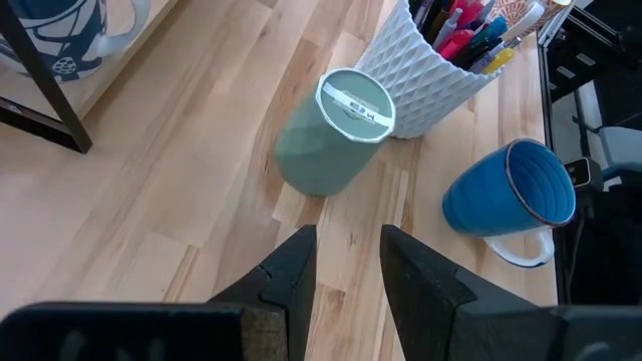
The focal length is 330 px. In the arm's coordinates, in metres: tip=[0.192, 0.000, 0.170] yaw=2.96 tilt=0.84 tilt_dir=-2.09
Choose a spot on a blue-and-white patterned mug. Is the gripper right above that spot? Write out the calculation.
Blue-and-white patterned mug: at (63, 23)
Going straight down, the gripper lands at: (258, 296)
Gap right in the image ≈ -0.141 m
Gap up in the image ≈ 0.133 m
Image right, in the arm's axes = (cos(yaw), sin(yaw)) = (cos(2.96), sin(2.96)) = (-0.984, 0.181)
Image up, in the arm's axes = (-sin(yaw), cos(yaw)) = (-0.181, -0.984)
Move = gap right * image right + gap up * image up = -0.141 * (-0.984, 0.181) + 0.133 * (-0.181, -0.984) = (0.115, -0.156) m
New position = tip + move = (0.192, 0.000) + (0.115, -0.156) = (0.307, -0.156) m
Distance to move = sqrt(0.115^2 + (-0.156)^2) = 0.194 m
Lined up (within 0.02 m)? 0.194 >= 0.02, so no
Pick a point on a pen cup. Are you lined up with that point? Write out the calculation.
Pen cup: at (428, 86)
Going straight down, the gripper lands at: (258, 296)
Gap right in the image ≈ 0.128 m
Gap up in the image ≈ 0.181 m
Image right, in the arm's axes = (cos(yaw), sin(yaw)) = (cos(2.96), sin(2.96)) = (-0.984, 0.181)
Image up, in the arm's axes = (-sin(yaw), cos(yaw)) = (-0.181, -0.984)
Move = gap right * image right + gap up * image up = 0.128 * (-0.984, 0.181) + 0.181 * (-0.181, -0.984) = (-0.159, -0.155) m
New position = tip + move = (0.192, 0.000) + (-0.159, -0.155) = (0.033, -0.155) m
Distance to move = sqrt((-0.159)^2 + (-0.155)^2) = 0.222 m
Lined up (within 0.02 m)? 0.222 >= 0.02, so no
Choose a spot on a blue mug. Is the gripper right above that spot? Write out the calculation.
Blue mug: at (509, 199)
Going straight down, the gripper lands at: (258, 296)
Gap right in the image ≈ 0.199 m
Gap up in the image ≈ 0.079 m
Image right, in the arm's axes = (cos(yaw), sin(yaw)) = (cos(2.96), sin(2.96)) = (-0.984, 0.181)
Image up, in the arm's axes = (-sin(yaw), cos(yaw)) = (-0.181, -0.984)
Move = gap right * image right + gap up * image up = 0.199 * (-0.984, 0.181) + 0.079 * (-0.181, -0.984) = (-0.210, -0.042) m
New position = tip + move = (0.192, 0.000) + (-0.210, -0.042) = (-0.018, -0.042) m
Distance to move = sqrt((-0.210)^2 + (-0.042)^2) = 0.214 m
Lined up (within 0.02 m)? 0.214 >= 0.02, so no
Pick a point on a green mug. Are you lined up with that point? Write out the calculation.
Green mug: at (335, 131)
Going straight down, the gripper lands at: (258, 296)
Gap right in the image ≈ 0.031 m
Gap up in the image ≈ 0.107 m
Image right, in the arm's axes = (cos(yaw), sin(yaw)) = (cos(2.96), sin(2.96)) = (-0.984, 0.181)
Image up, in the arm's axes = (-sin(yaw), cos(yaw)) = (-0.181, -0.984)
Move = gap right * image right + gap up * image up = 0.031 * (-0.984, 0.181) + 0.107 * (-0.181, -0.984) = (-0.050, -0.100) m
New position = tip + move = (0.192, 0.000) + (-0.050, -0.100) = (0.142, -0.100) m
Distance to move = sqrt((-0.050)^2 + (-0.100)^2) = 0.112 m
Lined up (within 0.02 m)? 0.112 >= 0.02, so no
